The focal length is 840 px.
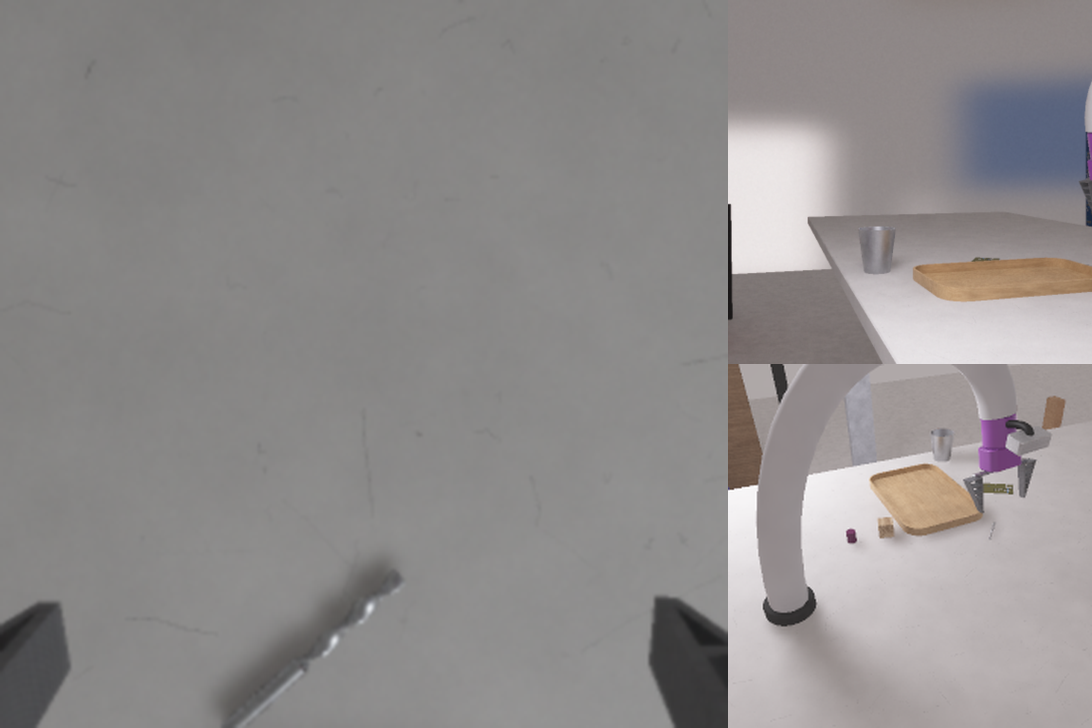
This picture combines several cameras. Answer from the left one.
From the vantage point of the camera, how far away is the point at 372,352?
0.782 feet

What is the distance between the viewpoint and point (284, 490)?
0.798 ft

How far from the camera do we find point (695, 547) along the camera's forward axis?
0.234 metres

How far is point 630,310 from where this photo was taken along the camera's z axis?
23.2cm

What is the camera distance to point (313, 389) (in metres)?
0.240

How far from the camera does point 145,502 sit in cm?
24.7

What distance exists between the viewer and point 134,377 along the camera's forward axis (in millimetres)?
245

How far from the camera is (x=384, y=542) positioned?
242 millimetres
